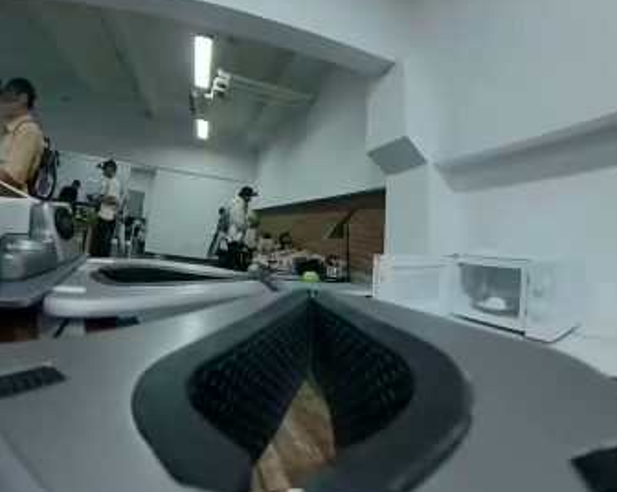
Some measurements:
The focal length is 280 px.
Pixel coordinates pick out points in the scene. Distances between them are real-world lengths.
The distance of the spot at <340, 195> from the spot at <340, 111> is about 94.2 cm.
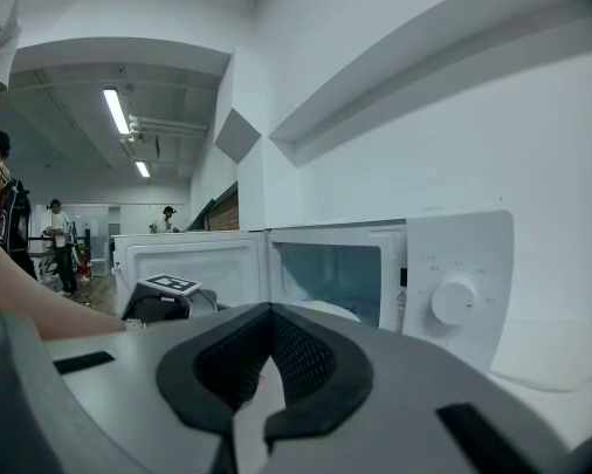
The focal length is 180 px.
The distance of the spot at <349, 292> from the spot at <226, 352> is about 56.7 cm.
